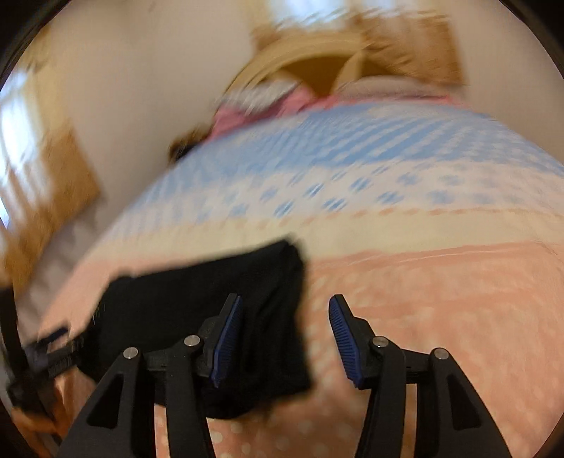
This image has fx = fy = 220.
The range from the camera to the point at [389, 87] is 89 cm.
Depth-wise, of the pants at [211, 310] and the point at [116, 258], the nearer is the pants at [211, 310].
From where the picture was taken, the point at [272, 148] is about 55 cm away.
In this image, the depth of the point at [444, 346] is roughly 10 cm.
